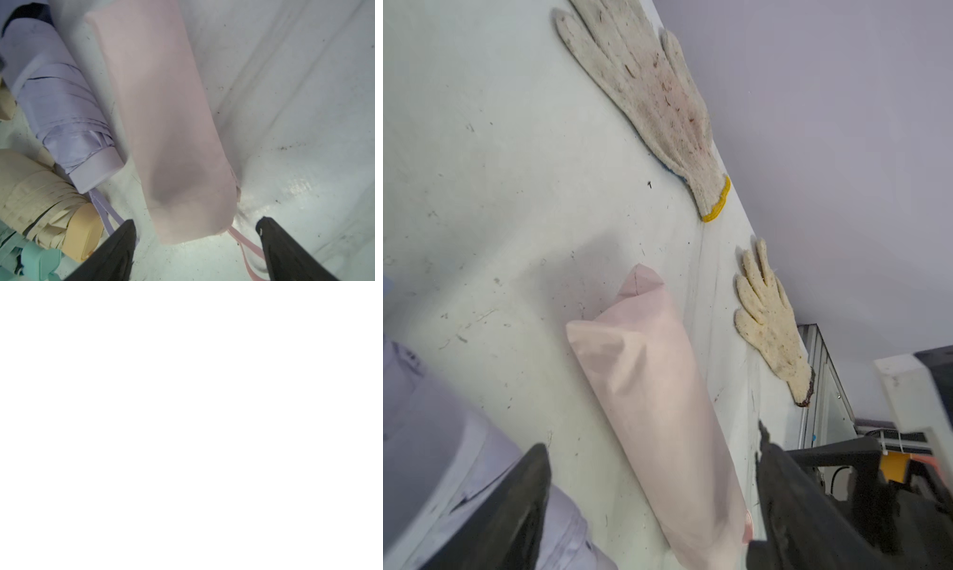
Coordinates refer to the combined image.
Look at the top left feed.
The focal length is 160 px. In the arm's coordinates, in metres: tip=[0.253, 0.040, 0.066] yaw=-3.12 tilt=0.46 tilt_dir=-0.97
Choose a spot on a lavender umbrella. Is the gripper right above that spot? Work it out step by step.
Lavender umbrella: pixel (68, 116)
Where the gripper would land: (214, 191)
Offset right in the image ≈ -0.126 m
Offset up in the image ≈ 0.064 m
Image right, in the arm's axes = (cos(yaw), sin(yaw)) = (cos(-3.12), sin(-3.12)) = (-1.000, -0.022)
Image up, in the arm's axes = (-sin(yaw), cos(yaw)) = (0.022, -1.000)
Move = offset right · image right + offset up · image up = -0.126 · (-1.000, -0.022) + 0.064 · (0.022, -1.000) = (0.127, -0.061) m
Target = tip + move = (0.253, 0.040) + (0.127, -0.061) = (0.380, -0.021) m
Length of the move = √(0.127² + (-0.061)²) = 0.141 m
Lined up (within 0.02 m)? 0.141 ≥ 0.02, so no
